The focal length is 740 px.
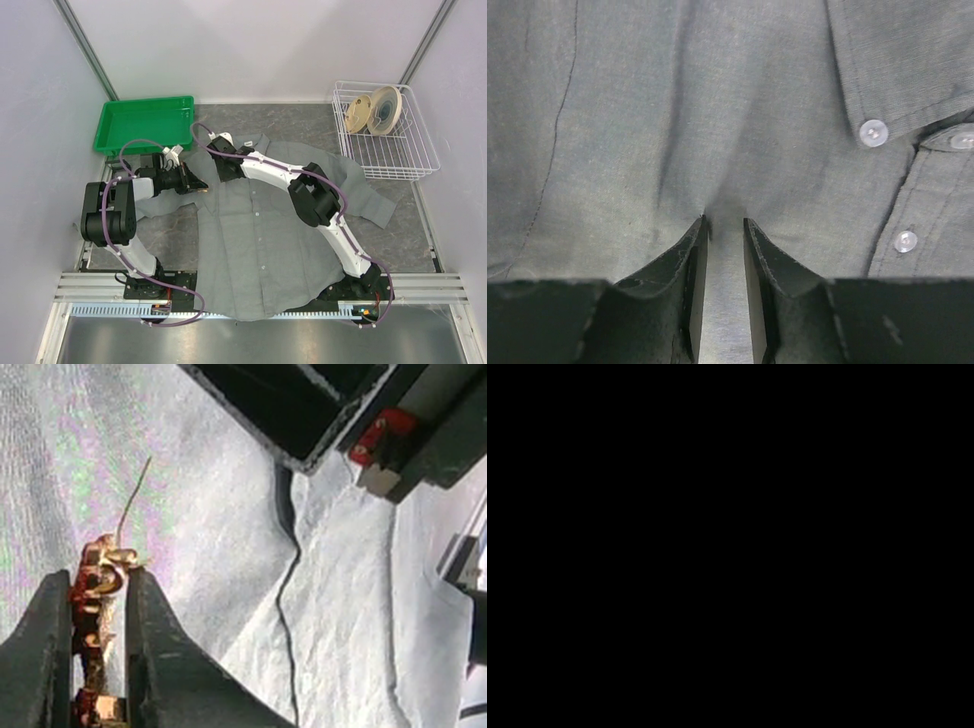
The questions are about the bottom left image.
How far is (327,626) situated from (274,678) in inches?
2.47

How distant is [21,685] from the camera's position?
0.290 feet

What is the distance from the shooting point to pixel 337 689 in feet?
1.408

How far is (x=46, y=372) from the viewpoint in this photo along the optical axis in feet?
0.588

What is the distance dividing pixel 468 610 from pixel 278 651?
13.68 inches

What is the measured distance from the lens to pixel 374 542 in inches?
17.77

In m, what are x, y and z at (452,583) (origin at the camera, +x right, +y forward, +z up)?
(0.166, 0.644, -0.030)

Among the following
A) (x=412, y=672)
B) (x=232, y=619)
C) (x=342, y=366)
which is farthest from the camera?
(x=412, y=672)

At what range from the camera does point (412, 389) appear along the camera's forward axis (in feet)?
0.518

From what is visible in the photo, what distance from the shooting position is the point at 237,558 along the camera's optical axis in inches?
11.42

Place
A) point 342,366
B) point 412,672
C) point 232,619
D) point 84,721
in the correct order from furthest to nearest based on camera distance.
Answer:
point 412,672 → point 232,619 → point 342,366 → point 84,721

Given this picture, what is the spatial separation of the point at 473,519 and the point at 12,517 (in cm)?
62.3

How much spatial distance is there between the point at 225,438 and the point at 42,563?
0.099m

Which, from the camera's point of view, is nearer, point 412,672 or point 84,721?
point 84,721

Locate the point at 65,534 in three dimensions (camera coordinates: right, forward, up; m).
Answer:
(-0.048, 0.195, 0.003)

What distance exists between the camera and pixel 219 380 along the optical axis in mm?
174

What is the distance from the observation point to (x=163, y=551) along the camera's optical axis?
0.240 meters

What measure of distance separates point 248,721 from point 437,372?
0.097 metres

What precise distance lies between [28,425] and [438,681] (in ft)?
1.616

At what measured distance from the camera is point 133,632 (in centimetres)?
11.9

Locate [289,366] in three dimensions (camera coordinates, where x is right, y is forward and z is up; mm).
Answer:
(10, 167, 40)
